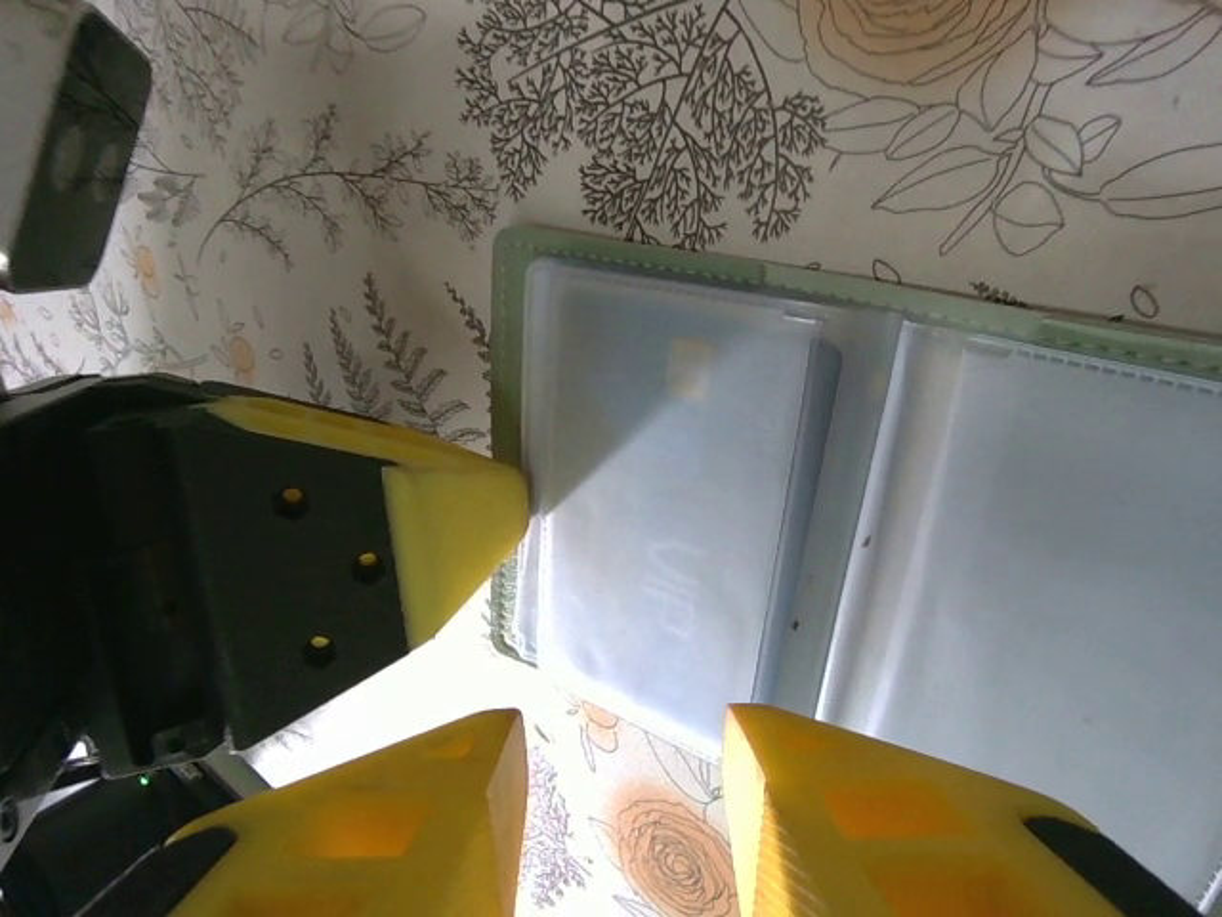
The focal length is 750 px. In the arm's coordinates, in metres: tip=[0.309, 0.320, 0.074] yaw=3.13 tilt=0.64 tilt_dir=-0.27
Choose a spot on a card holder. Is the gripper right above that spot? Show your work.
Card holder: pixel (764, 478)
Going straight down, the gripper lands at: (789, 588)
Offset right in the image ≈ -0.005 m
Offset up in the image ≈ 0.020 m
Image right, in the arm's axes = (cos(yaw), sin(yaw)) = (cos(3.13), sin(3.13)) = (-1.000, 0.012)
Image up, in the arm's axes = (-sin(yaw), cos(yaw)) = (-0.012, -1.000)
Move = offset right · image right + offset up · image up = -0.005 · (-1.000, 0.012) + 0.020 · (-0.012, -1.000) = (0.005, -0.020) m
Goal = tip + move = (0.309, 0.320) + (0.005, -0.020) = (0.314, 0.300) m
Distance to move = √(0.005² + (-0.020)²) = 0.021 m
Lined up (within 0.02 m)? 0.021 ≥ 0.02, so no
